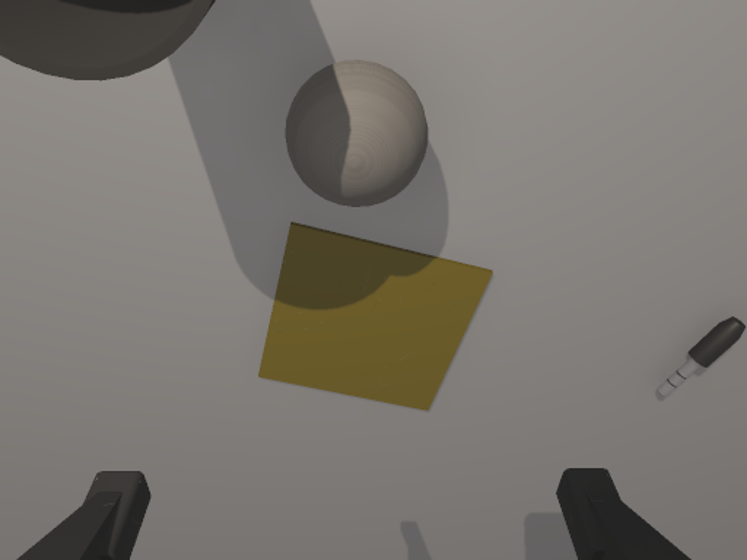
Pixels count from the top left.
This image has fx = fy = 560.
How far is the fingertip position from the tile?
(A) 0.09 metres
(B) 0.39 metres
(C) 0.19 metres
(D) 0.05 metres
C
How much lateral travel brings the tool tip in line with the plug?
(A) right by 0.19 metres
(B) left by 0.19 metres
A
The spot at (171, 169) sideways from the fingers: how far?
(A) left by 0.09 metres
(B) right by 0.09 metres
A
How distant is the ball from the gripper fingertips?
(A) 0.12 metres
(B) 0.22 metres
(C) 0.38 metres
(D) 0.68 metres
A
